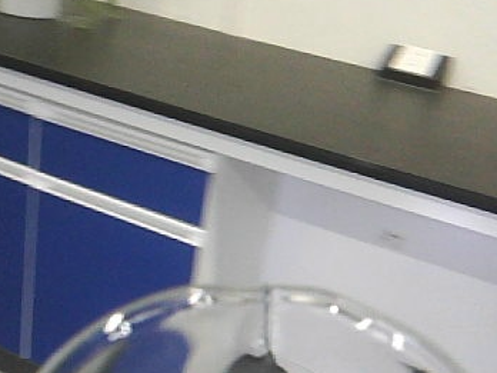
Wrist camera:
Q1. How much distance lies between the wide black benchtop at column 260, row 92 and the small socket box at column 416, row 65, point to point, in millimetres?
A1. Close to 478 mm.

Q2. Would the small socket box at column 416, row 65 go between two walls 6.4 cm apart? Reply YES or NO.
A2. NO

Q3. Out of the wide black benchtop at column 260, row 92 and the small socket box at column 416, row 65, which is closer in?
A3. Pretty sure it's the wide black benchtop.

